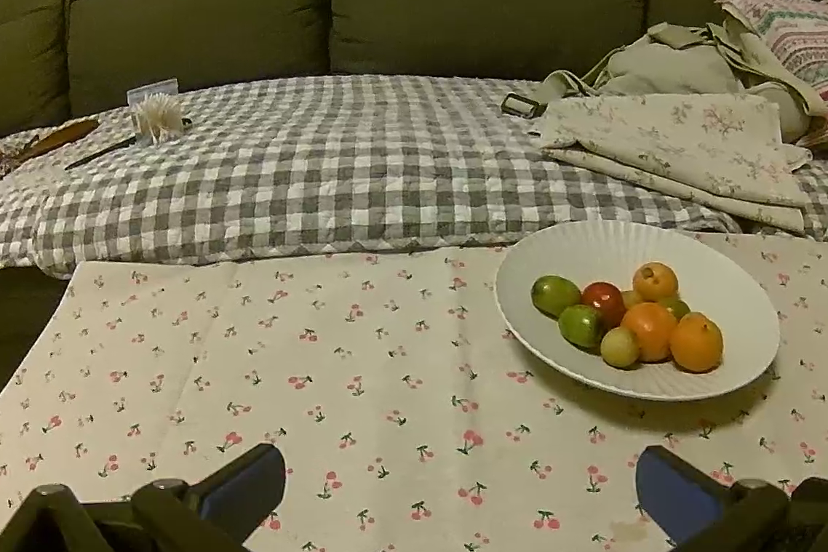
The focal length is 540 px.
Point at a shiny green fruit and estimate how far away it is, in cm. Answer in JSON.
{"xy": [554, 294], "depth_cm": 37.4}
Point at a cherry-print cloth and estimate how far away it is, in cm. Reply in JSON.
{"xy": [449, 465], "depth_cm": 30.8}
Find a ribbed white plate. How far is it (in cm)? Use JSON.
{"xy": [586, 252], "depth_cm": 44.3}
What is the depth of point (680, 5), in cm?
83.2
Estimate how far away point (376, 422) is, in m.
0.333
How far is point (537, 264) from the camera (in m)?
0.421
